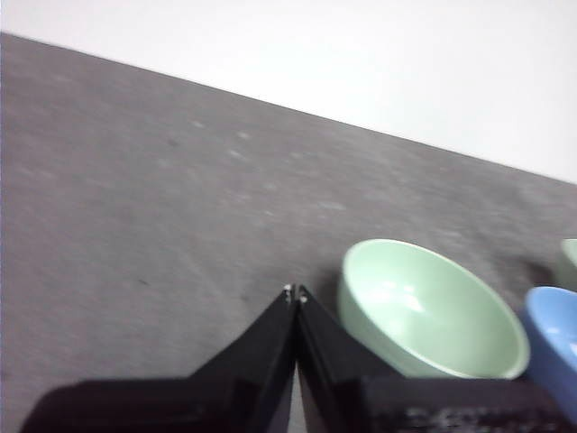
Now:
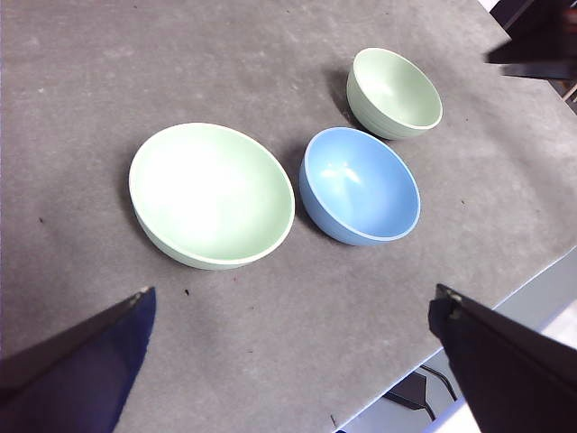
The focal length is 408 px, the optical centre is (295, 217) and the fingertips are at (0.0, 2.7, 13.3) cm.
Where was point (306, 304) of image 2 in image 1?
out of view
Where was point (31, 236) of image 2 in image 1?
[233, 308]
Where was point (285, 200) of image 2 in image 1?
[509, 338]
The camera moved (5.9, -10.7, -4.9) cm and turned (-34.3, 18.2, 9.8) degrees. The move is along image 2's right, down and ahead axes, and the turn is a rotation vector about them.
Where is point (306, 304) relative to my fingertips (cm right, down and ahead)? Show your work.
In image 1: out of view, so can't triangulate
Depth ≈ 38.4 cm
Right of the camera = (x - centre x) · depth / focal length = (306 - 295) · 38.4 / 408 = 1.0 cm
Down from the camera = (y - centre y) · depth / focal length = (304 - 217) · 38.4 / 408 = 8.2 cm
Offset = (right, down, depth) - fingertips = (1.0, 8.2, 38.4) - (0.0, 2.7, 13.3) = (1.0, 5.5, 25.1) cm
If I closed now, would that point be between the fingertips? no
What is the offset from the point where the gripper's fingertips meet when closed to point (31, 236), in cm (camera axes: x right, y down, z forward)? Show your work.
In image 1: (233, 308)
Lens distortion: small
Corrected for the turn = (233, 308) rotated by (34.3, -18.2, -9.8) degrees = (75, 74)
Parallax in y = 74 - 236 = -162 px
Pixels from centre = 74 - 217 = -143 px
Depth = (focal length · move down - pixels from centre · move ahead) / parallax = (408 · (-10.7) - (-143) · (-4.9)) / (-162) = (-4365.6 - 700.7) / (-162) = -5066.3 / (-162) = 31.3 cm
Right of the camera ≈ -20.1 cm
Down from the camera ≈ 1.5 cm
Offset = (right, down, depth) - fingertips = (-20.1, 1.5, 31.3) - (0.0, 2.7, 13.3) = (-20.1, -1.2, 18.0) cm
If I closed now, would that point be between the fingertips? no
